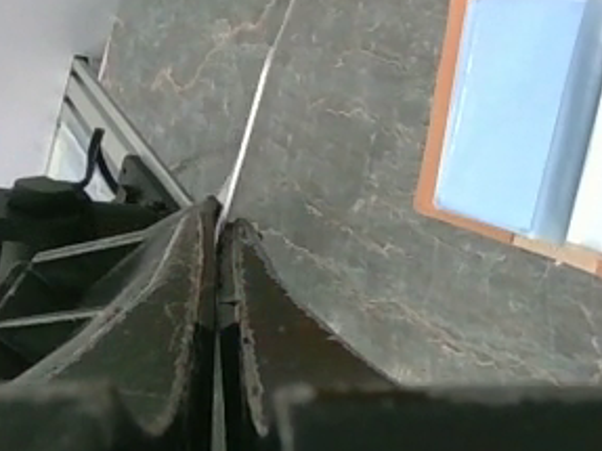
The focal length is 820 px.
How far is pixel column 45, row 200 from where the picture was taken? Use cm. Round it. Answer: about 52 centimetres
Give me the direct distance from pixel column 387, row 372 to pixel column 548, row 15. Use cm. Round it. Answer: about 18 centimetres
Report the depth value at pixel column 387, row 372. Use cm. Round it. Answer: about 41 centimetres
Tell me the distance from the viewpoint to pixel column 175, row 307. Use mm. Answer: about 101 millimetres
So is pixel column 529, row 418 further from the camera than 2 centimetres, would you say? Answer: yes
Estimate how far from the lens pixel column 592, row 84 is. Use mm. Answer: about 308 millimetres
